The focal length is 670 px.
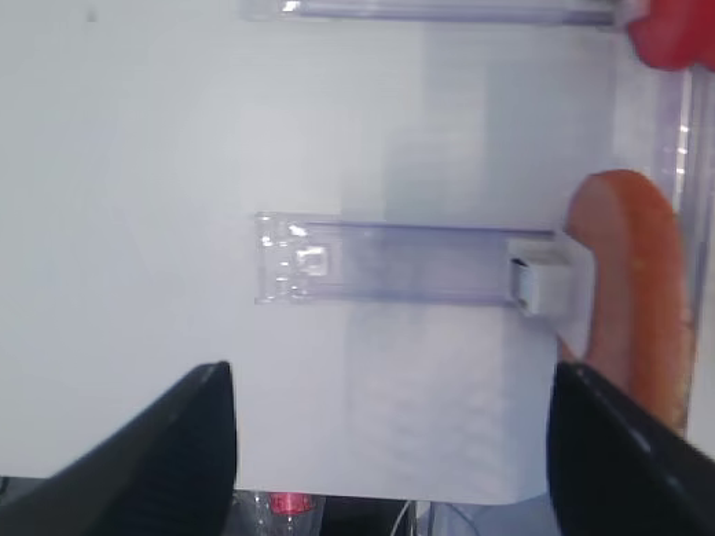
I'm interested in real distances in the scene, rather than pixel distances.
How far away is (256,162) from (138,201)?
5.3 centimetres

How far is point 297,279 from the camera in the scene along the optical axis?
0.294 meters

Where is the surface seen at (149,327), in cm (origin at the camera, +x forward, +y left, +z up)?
(30.4, 9.1, -2.6)

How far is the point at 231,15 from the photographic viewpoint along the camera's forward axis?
0.271 m

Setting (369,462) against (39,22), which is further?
(369,462)

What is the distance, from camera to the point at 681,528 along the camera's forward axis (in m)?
0.071

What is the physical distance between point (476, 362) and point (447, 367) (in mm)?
13

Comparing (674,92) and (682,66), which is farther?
(674,92)

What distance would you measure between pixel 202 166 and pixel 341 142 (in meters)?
0.060

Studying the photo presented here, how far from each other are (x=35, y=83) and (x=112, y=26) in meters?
0.040

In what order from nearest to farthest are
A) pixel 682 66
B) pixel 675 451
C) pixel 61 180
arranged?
1. pixel 675 451
2. pixel 682 66
3. pixel 61 180

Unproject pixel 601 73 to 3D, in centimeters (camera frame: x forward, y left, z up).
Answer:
(26.6, -9.9, 7.9)

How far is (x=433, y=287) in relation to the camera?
291 mm

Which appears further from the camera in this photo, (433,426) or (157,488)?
(433,426)

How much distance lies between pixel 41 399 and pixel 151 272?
7.9 cm

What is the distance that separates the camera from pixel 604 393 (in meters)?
0.102

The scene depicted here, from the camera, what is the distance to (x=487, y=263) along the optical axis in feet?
0.938

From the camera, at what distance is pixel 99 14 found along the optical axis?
0.274m

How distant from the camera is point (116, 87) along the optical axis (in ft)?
0.919

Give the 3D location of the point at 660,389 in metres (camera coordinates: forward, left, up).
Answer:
(0.191, -0.086, -0.035)

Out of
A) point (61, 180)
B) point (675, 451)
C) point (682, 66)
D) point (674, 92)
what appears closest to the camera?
point (675, 451)

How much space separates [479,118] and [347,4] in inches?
2.77

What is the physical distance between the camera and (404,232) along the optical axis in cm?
28.6
